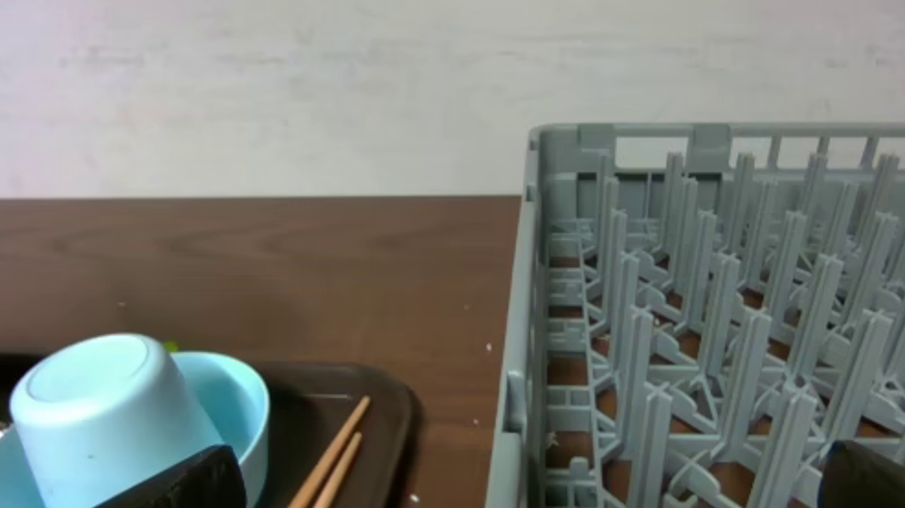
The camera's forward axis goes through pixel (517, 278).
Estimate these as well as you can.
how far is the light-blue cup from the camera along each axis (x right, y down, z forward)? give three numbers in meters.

-0.155, 0.051, 0.232

